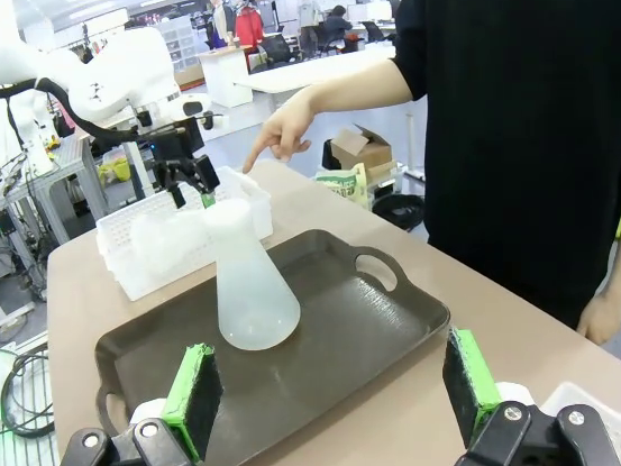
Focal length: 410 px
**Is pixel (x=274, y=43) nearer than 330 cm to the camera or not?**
No

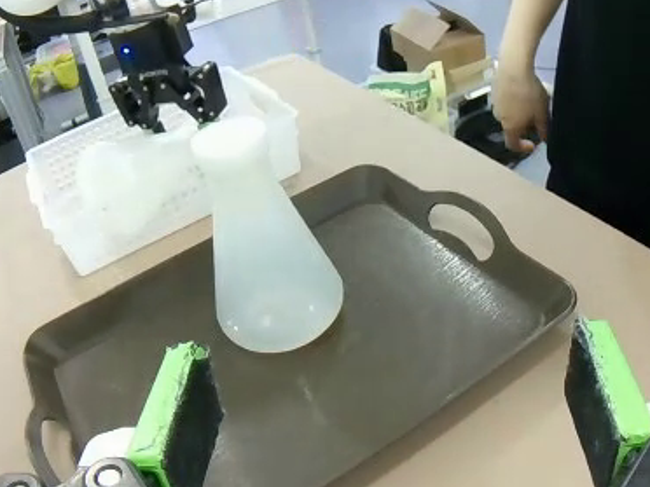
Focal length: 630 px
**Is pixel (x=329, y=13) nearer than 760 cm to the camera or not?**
Yes

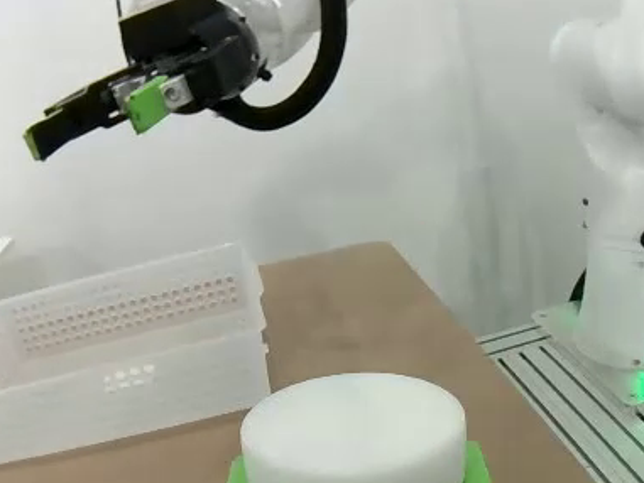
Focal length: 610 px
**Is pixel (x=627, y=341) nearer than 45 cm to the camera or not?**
No

